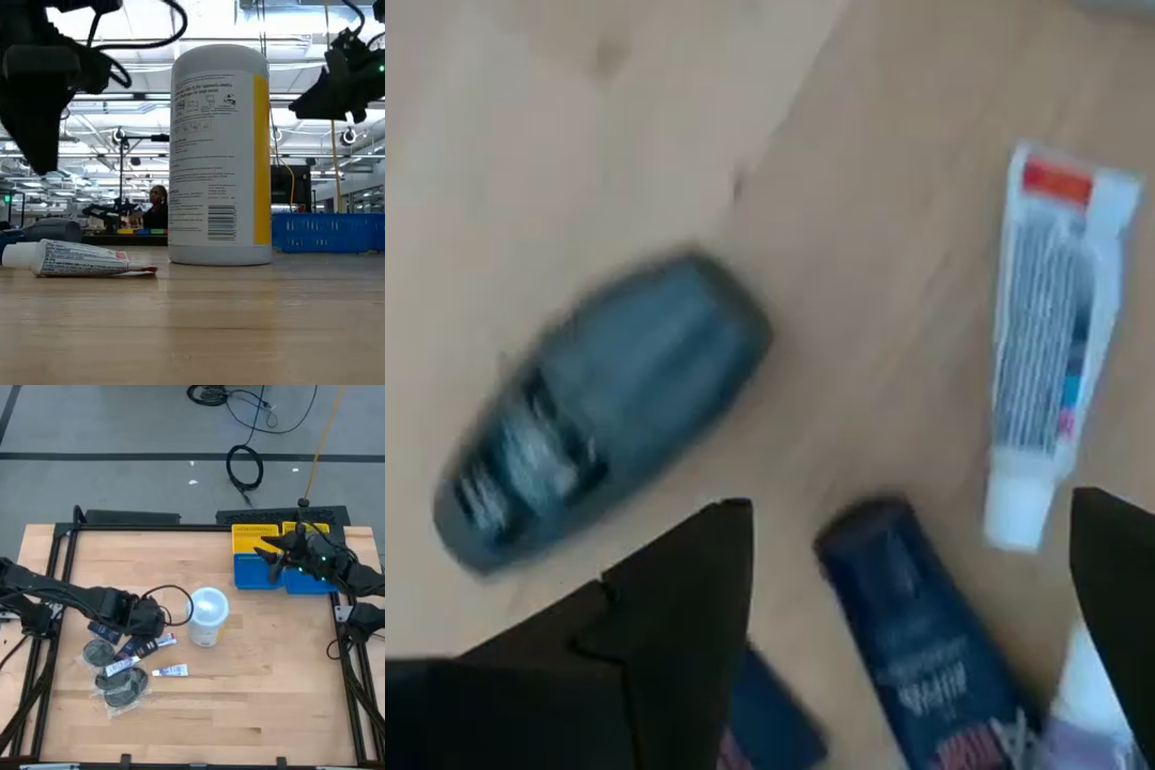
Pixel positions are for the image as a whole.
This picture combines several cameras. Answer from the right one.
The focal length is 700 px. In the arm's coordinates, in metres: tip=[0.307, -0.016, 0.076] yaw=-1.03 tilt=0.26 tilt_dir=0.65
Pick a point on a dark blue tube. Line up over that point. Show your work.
Dark blue tube: at (916, 635)
Spot straight below the gripper: (888, 431)
Error right in the picture ≈ 0.006 m
Error up in the picture ≈ -0.050 m
Picture right, in the arm's axes = (cos(yaw), sin(yaw)) = (cos(-1.03), sin(-1.03)) = (0.515, -0.857)
Picture up, in the arm's axes = (-sin(yaw), cos(yaw)) = (0.857, 0.515)
Move = error right × picture right + error up × picture up = 0.006 × (0.515, -0.857) + (-0.050) × (0.857, 0.515) = (-0.040, -0.031) m
Target = tip + move = (0.307, -0.016) + (-0.040, -0.031) = (0.267, -0.047) m
Length of the move = √((-0.040)² + (-0.031)²) = 0.051 m
Lined up already (within 0.02 m)? 0.051 ≥ 0.02, so no
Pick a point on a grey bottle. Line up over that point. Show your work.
Grey bottle: at (595, 409)
Spot straight below the gripper: (888, 431)
Error right in the picture ≈ -0.070 m
Error up in the picture ≈ 0.010 m
Picture right, in the arm's axes = (cos(yaw), sin(yaw)) = (cos(-1.03), sin(-1.03)) = (0.515, -0.857)
Picture up, in the arm's axes = (-sin(yaw), cos(yaw)) = (0.857, 0.515)
Move = error right × picture right + error up × picture up = -0.070 × (0.515, -0.857) + 0.010 × (0.857, 0.515) = (-0.027, 0.065) m
Target = tip + move = (0.307, -0.016) + (-0.027, 0.065) = (0.280, 0.049) m
Length of the move = √((-0.027)² + 0.065²) = 0.070 m
Lined up already (within 0.02 m)? 0.070 ≥ 0.02, so no
